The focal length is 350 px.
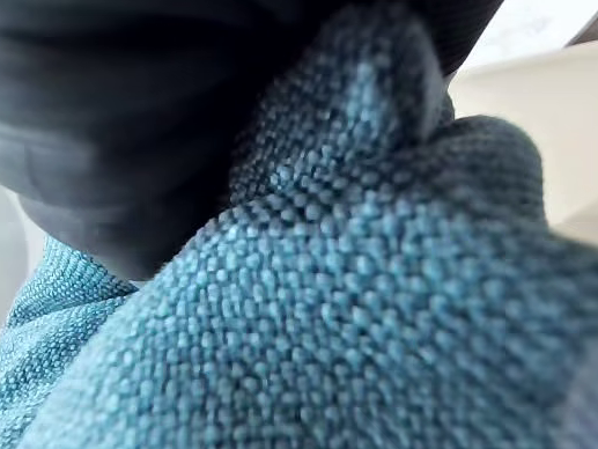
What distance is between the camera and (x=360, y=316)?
52mm

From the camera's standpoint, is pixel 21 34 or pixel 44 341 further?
pixel 44 341

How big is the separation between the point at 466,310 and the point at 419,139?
1.03 inches

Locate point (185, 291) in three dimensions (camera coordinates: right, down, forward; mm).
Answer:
(-20, 12, 59)

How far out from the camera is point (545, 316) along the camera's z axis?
0.153 ft

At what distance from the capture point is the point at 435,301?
0.166 feet

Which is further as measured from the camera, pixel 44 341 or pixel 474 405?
pixel 44 341

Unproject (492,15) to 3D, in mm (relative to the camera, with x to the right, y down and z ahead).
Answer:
(35, -38, 70)

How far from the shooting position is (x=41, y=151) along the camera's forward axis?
0.050 meters

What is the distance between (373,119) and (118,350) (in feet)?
0.183

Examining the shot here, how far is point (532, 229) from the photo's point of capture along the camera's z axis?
52mm

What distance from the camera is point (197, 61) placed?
0.164ft

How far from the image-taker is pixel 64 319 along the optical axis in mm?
80

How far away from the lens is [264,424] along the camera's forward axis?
5.0 centimetres

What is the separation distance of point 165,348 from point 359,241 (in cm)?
3.6

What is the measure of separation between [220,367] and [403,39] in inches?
2.16

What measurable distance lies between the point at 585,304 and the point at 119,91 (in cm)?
6.6

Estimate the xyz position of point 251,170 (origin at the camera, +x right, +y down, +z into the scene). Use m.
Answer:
(-0.008, -0.009, 0.063)

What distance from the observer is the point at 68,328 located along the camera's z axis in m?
0.077

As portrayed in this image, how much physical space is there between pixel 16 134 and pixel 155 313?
3.4cm

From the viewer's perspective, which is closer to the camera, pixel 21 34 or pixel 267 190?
pixel 21 34
